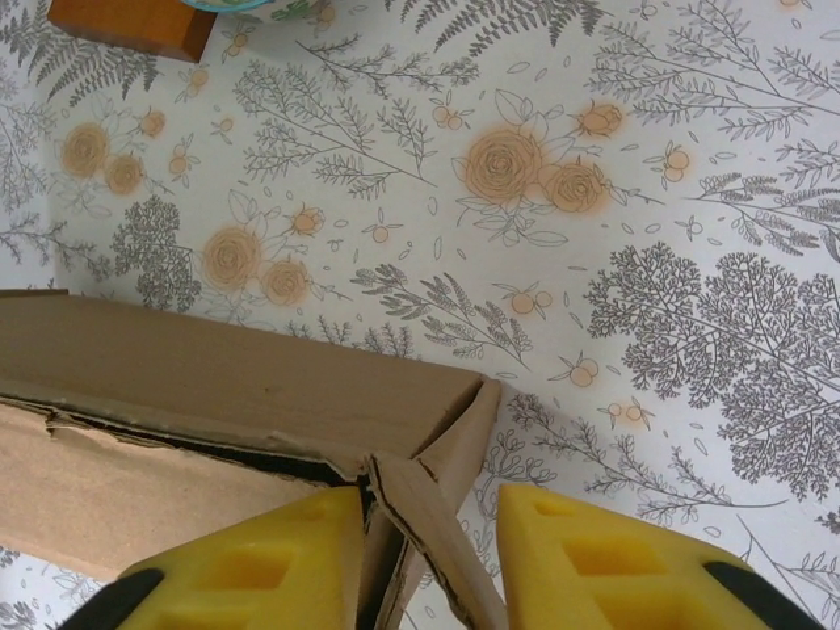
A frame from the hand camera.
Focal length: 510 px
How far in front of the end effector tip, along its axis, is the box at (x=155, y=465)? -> 2.6 centimeters
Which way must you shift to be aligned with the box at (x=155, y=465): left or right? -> left
